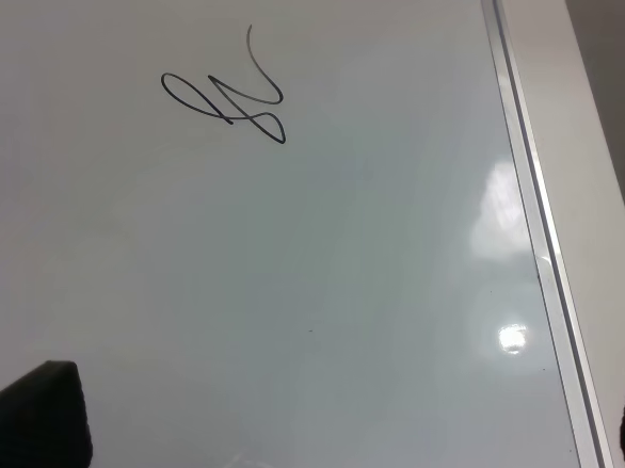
Fingertips: closer than 0.2 metres to the notes at (229, 101)? Answer: no
